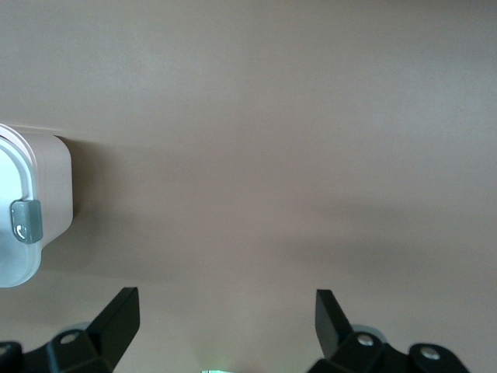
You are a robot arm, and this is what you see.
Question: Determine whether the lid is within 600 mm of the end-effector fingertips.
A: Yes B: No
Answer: A

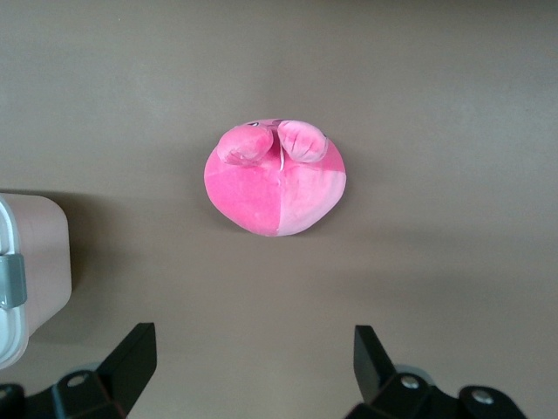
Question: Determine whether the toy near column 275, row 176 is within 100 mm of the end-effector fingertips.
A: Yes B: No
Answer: B

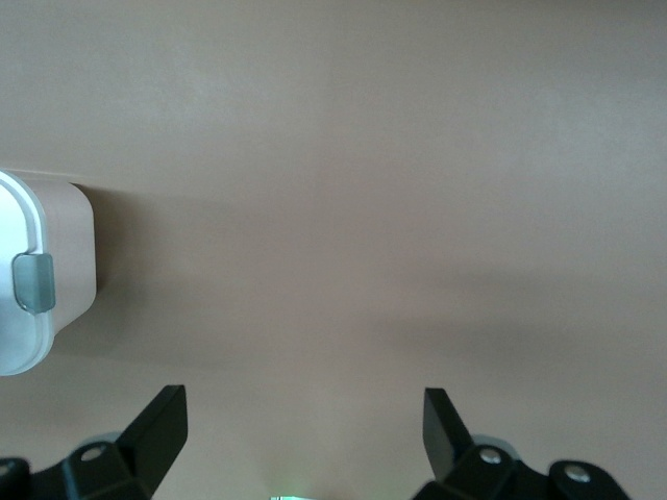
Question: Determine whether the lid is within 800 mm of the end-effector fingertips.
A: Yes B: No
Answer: A

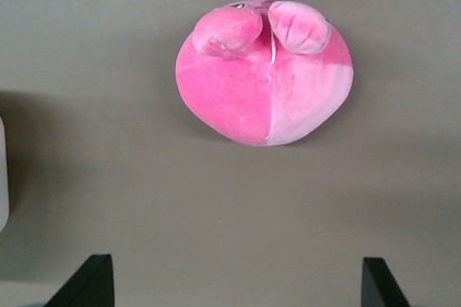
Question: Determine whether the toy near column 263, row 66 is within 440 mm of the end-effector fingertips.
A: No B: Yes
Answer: B

